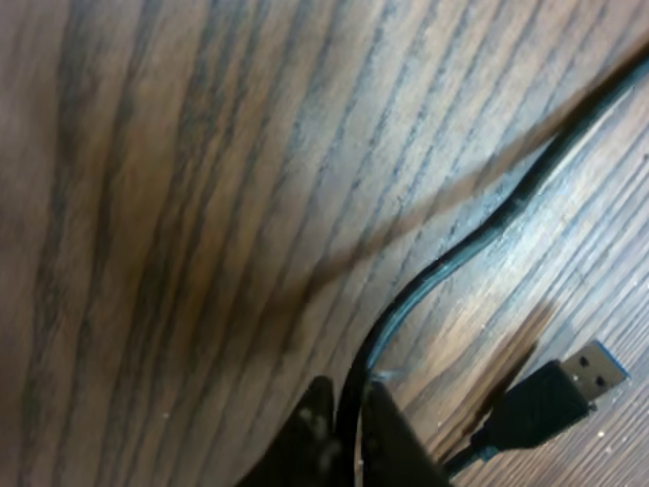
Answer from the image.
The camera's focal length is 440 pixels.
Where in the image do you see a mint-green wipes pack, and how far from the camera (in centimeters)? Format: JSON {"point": null, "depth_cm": null}
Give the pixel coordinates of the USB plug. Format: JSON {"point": [568, 386]}
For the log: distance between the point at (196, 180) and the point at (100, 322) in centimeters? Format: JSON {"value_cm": 3.9}
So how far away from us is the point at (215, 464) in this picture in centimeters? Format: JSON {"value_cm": 12.1}
